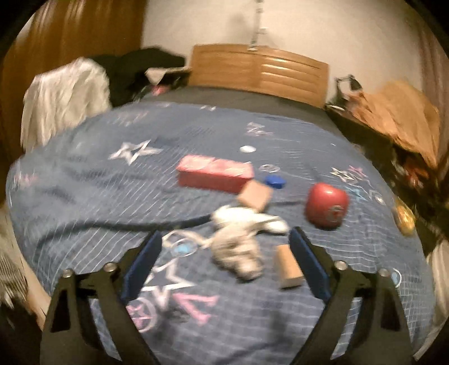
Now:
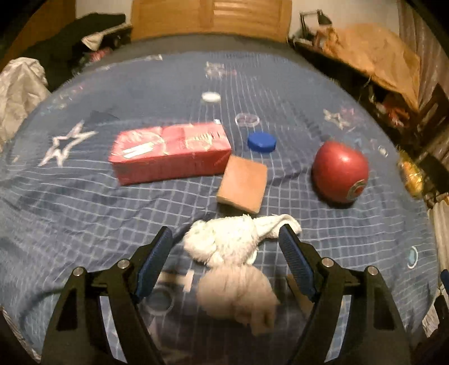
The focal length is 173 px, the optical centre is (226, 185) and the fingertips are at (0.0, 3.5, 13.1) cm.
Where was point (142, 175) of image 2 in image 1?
[194, 182]
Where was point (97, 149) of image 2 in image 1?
[161, 161]
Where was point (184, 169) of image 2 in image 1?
[221, 185]
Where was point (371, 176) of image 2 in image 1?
[357, 212]
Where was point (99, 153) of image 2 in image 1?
[163, 164]
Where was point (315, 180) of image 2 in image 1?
[307, 208]
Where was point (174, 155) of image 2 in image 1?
[216, 175]
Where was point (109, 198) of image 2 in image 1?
[168, 190]
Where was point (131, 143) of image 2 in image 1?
[191, 162]
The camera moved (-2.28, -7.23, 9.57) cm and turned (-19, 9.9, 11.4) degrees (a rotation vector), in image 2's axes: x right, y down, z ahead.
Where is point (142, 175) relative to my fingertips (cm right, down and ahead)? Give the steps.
Same point in image 1: (194, 182)
Lens distortion: small
Without the rotation = (194, 182) rotated by (19, -9.9, -11.4) degrees = (153, 131)
Shift in y = 131 − 175 = -44 px
Pixels from centre = 131 − 185 = -54 px
Depth = (focal length × move down − pixels from centre × move ahead) ÷ shift = (173 × (-7.23) − (-54) × 9.57) ÷ (-44) = (-1250.79 − (-516.78)) ÷ (-44) = -734.01 ÷ (-44) = 16.7 cm
Right of the camera ≈ -8.9 cm
Down from the camera ≈ -1.0 cm
From the fingertips = (right, down, depth) − fingertips = (-8.9, -1.0, 16.7) − (0.0, 3.5, 13.1) = (-8.9, -4.5, 3.6) cm
Between the fingers? no
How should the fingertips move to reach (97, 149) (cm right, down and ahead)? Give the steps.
Same point in image 1: (161, 161)
Lens distortion: too large to triangulate
Depth by eye ≈ 20.3 cm
Right of the camera ≈ -19.6 cm
Down from the camera ≈ -5.5 cm
From the fingertips = (right, down, depth) − fingertips = (-19.6, -5.5, 20.3) − (0.0, 3.5, 13.1) = (-19.6, -9.0, 7.2) cm
Between the fingers? no
